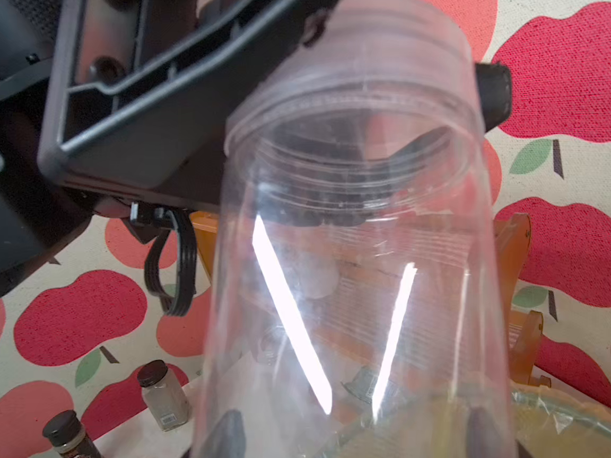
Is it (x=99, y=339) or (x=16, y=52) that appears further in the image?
(x=99, y=339)

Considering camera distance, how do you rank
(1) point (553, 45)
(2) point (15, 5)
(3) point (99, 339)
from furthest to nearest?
(3) point (99, 339)
(1) point (553, 45)
(2) point (15, 5)

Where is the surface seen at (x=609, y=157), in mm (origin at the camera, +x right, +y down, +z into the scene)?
(336, -74, 353)

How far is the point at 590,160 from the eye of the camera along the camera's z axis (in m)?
0.369

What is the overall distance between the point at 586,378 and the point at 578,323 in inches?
3.26

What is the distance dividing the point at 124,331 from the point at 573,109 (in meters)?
0.782

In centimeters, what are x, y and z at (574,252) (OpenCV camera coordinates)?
(34.7, 2.8, 41.8)

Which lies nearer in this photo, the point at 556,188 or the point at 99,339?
the point at 556,188

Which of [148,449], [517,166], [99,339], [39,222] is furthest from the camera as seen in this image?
[99,339]

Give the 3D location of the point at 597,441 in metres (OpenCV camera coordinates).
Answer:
(0.153, 0.104, 0.168)

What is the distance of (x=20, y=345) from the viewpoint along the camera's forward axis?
646 mm

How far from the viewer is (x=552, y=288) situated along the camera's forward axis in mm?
459

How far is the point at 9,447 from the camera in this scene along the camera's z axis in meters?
0.674

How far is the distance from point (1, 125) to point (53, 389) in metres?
0.705

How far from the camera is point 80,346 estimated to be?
685 millimetres

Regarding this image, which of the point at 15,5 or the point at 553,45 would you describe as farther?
the point at 553,45

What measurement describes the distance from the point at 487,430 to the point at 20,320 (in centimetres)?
76.0

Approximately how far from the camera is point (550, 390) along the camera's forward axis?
7.48 inches

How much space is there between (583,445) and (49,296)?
73.7cm

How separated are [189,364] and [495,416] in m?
0.803

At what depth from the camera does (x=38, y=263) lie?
0.155m

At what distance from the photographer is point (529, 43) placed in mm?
385

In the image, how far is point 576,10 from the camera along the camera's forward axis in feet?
1.099
